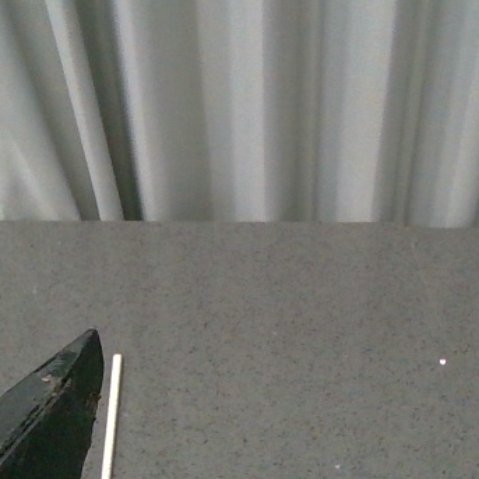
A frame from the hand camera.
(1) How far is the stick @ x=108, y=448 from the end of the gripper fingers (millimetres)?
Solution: roughly 371 millimetres
